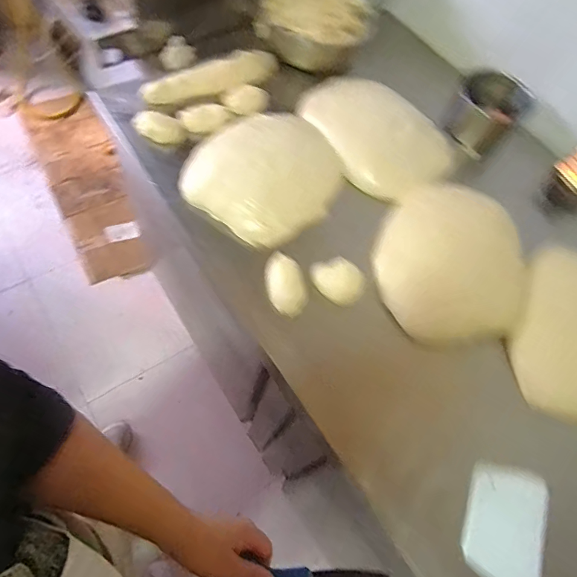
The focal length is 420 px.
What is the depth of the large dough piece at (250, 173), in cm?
75.9
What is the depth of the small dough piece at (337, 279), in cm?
69.2
